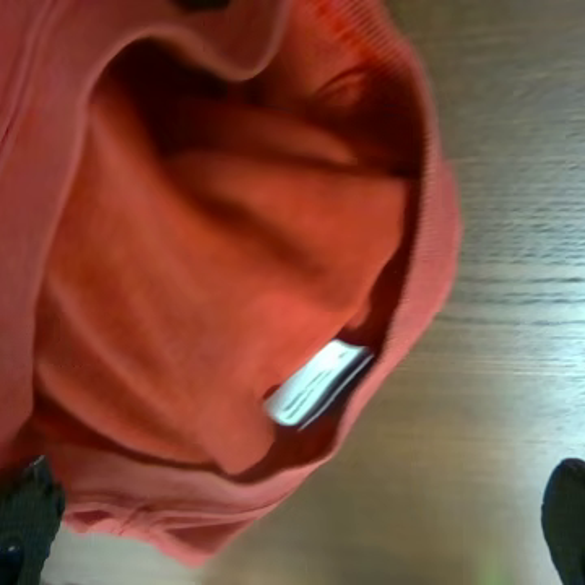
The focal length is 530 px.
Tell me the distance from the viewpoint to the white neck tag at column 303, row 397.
Maybe 15.9 centimetres.
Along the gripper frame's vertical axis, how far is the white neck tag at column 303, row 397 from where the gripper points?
Move the gripper 2.4 centimetres down.
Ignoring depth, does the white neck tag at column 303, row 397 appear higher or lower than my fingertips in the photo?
The white neck tag at column 303, row 397 is higher in the photo.
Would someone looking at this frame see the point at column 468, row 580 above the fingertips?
No.
